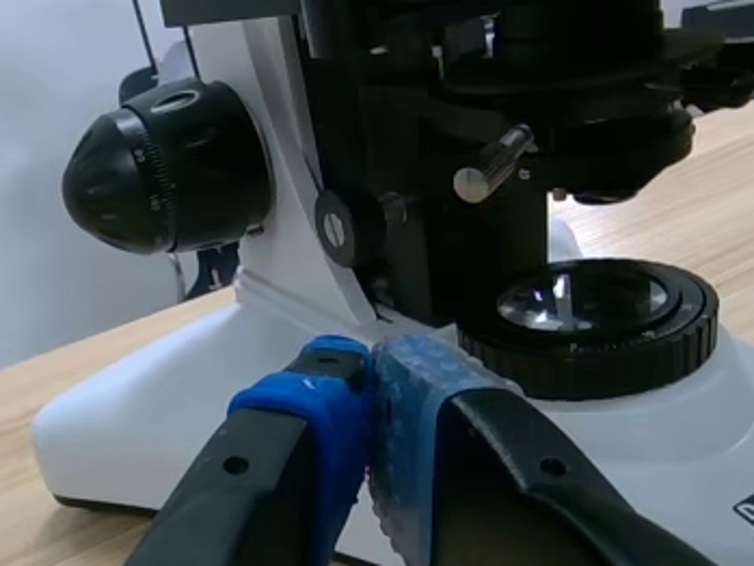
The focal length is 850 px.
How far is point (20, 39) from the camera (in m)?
1.318
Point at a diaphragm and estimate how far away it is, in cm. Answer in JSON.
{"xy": [549, 98], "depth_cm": 16.5}
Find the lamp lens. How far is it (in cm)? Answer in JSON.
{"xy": [590, 305], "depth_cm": 21.5}
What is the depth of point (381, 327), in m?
0.261
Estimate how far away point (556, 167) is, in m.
0.175
